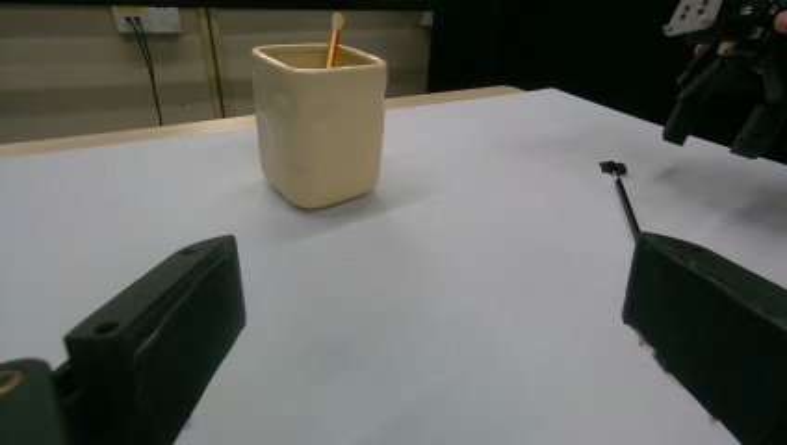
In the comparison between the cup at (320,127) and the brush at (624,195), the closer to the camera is the cup.
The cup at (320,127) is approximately 9.9 centimetres in width.
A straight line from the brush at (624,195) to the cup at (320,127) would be 29.3 centimetres long.
